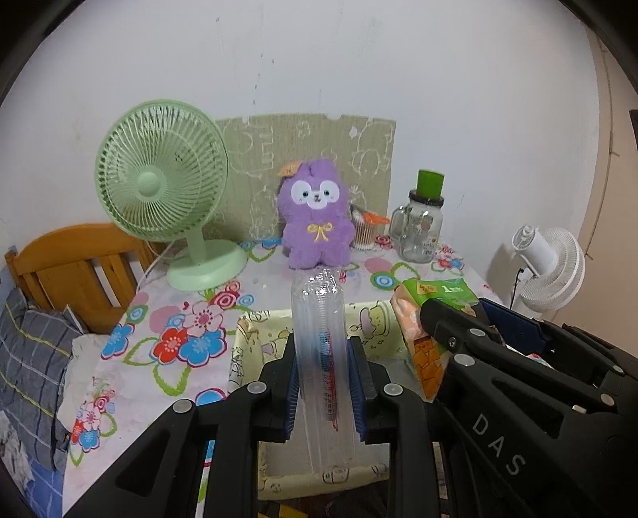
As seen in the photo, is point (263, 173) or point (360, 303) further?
point (263, 173)

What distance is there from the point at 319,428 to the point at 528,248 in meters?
0.712

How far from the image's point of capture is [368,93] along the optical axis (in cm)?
40.0

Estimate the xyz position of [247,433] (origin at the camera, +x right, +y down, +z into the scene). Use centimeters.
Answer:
(-2.0, 4.1, 5.4)

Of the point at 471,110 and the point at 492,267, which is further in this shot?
the point at 492,267

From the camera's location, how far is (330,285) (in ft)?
0.317

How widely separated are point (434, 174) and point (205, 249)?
1.502 ft

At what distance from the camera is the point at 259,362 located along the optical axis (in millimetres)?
227

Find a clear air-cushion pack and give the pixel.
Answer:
[321, 343]

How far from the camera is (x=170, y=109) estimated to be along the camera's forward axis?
20.7cm

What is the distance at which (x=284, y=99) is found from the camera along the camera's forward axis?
0.392 m

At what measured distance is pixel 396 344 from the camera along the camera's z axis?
262mm

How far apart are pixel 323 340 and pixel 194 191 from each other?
0.291m

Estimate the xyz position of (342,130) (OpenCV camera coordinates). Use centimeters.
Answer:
(4.4, -31.0, 44.6)

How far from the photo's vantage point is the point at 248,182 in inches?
19.04

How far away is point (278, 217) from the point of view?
0.539 metres

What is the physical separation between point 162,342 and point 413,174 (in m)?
0.608

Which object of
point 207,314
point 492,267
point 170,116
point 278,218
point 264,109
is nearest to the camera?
point 170,116
